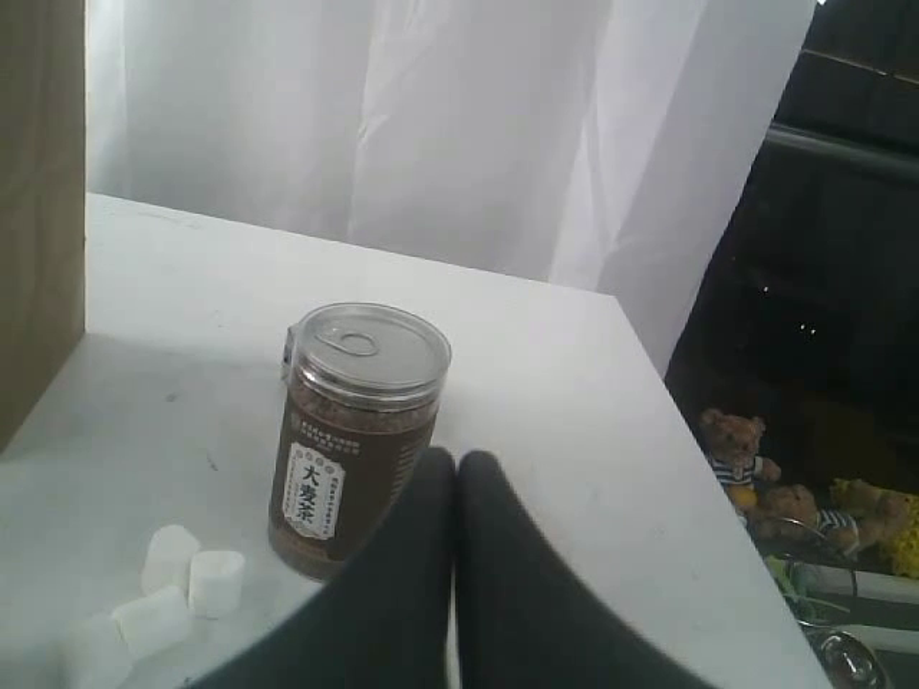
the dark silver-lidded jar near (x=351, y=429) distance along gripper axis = 17 centimeters
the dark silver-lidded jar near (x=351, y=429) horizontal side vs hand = Left
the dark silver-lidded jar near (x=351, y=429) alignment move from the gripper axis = Left 4 centimeters, down 9 centimeters
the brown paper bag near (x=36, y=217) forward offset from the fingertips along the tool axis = 29 centimeters
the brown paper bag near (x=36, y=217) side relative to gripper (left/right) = Left
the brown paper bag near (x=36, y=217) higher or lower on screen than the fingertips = Higher
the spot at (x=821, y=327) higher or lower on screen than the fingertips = Higher
